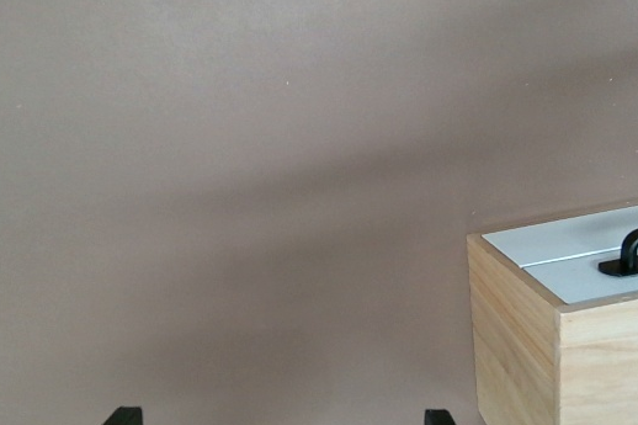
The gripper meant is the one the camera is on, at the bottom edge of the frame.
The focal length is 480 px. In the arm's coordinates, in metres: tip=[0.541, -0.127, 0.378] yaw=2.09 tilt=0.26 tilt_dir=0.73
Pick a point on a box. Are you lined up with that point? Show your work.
Box: at (591, 356)
Going straight down, the gripper lands at: (285, 180)
Offset right in the image ≈ 0.237 m
Offset up in the image ≈ -0.103 m
Image right, in the arm's axes = (cos(yaw), sin(yaw)) = (cos(2.09), sin(2.09)) = (-0.496, 0.868)
Image up, in the arm's axes = (-sin(yaw), cos(yaw)) = (-0.868, -0.496)
Move = offset right * image right + offset up * image up = 0.237 * (-0.496, 0.868) + (-0.103) * (-0.868, -0.496) = (-0.028, 0.257) m
Goal = tip + move = (0.541, -0.127) + (-0.028, 0.257) = (0.513, 0.130) m
Length of the move = sqrt((-0.028)^2 + 0.257^2) = 0.259 m
Lined up (within 0.02 m)? 0.259 >= 0.02, so no
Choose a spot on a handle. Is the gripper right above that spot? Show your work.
Handle: at (633, 264)
Going straight down, the gripper lands at: (285, 180)
Offset right in the image ≈ 0.294 m
Offset up in the image ≈ -0.047 m
Image right, in the arm's axes = (cos(yaw), sin(yaw)) = (cos(2.09), sin(2.09)) = (-0.496, 0.868)
Image up, in the arm's axes = (-sin(yaw), cos(yaw)) = (-0.868, -0.496)
Move = offset right * image right + offset up * image up = 0.294 * (-0.496, 0.868) + (-0.047) * (-0.868, -0.496) = (-0.105, 0.279) m
Goal = tip + move = (0.541, -0.127) + (-0.105, 0.279) = (0.436, 0.152) m
Length of the move = sqrt((-0.105)^2 + 0.279^2) = 0.298 m
Lined up (within 0.02 m)? 0.298 >= 0.02, so no
